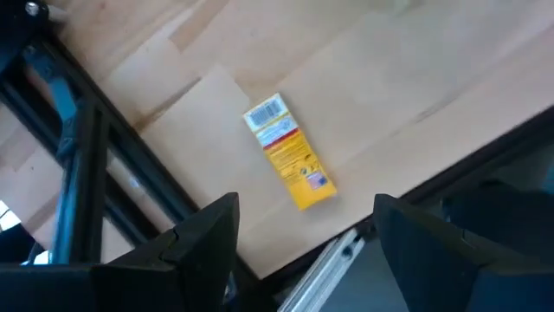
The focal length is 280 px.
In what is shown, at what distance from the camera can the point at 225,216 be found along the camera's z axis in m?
0.086

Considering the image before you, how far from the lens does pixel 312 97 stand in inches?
9.06

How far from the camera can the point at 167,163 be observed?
0.264 metres

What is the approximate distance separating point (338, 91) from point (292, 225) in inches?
5.00

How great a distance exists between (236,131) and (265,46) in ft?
0.244

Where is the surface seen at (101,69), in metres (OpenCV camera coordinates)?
(-0.160, -0.079, 0.250)

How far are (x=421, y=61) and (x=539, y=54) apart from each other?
3.18 inches

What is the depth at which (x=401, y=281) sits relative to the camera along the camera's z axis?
0.280ft

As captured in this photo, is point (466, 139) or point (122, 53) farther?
point (122, 53)

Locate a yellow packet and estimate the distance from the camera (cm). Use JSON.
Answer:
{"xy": [287, 162], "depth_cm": 23.3}

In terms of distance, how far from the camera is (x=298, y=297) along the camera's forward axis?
0.730 feet

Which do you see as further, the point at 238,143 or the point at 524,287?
the point at 238,143

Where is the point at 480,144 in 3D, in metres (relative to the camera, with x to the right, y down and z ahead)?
(0.161, -0.011, 0.221)

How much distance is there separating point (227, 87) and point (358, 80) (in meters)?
0.109

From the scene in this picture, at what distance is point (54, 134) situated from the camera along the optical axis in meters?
0.247

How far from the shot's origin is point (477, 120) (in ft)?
0.712

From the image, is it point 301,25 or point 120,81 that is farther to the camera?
point 120,81

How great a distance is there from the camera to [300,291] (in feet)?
0.745
